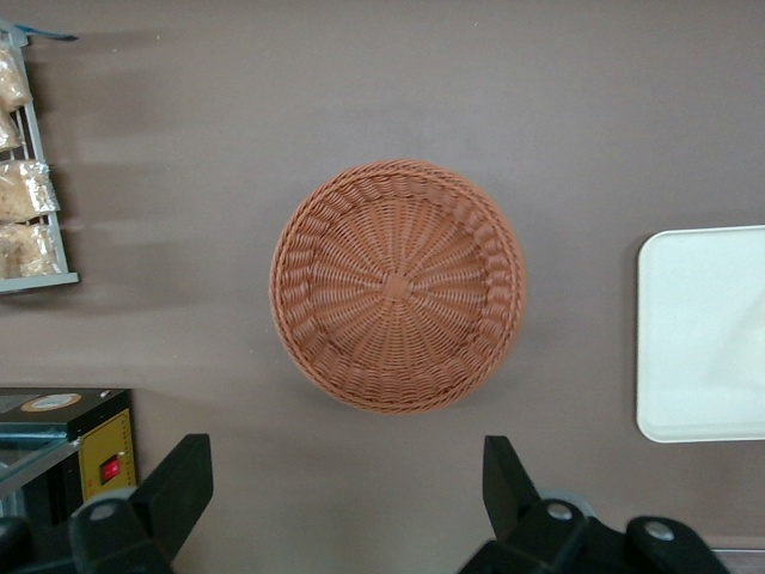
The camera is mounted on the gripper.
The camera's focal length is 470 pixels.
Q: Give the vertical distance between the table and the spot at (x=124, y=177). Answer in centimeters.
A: 0.0cm
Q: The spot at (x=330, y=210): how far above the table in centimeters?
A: 3.1cm
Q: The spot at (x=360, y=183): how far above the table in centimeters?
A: 4.3cm
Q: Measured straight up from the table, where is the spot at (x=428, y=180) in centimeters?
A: 5.3cm
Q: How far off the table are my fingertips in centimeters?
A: 42.8cm
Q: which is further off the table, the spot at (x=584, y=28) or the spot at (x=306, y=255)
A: the spot at (x=306, y=255)
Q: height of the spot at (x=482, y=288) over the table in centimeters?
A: 1.8cm
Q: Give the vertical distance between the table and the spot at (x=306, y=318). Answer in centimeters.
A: 2.3cm
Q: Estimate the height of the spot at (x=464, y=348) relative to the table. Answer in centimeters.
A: 2.2cm
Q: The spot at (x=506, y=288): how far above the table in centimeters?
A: 4.5cm
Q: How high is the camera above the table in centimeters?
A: 58.3cm
